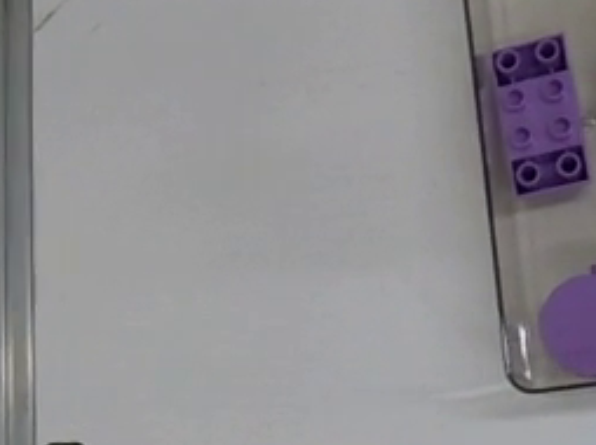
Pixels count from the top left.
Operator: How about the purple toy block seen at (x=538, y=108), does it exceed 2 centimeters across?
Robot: yes
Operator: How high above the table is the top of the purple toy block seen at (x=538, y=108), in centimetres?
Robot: Its top is 2.7 centimeters up.
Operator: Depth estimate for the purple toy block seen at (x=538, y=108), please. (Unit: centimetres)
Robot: Depth: 36.5 centimeters.
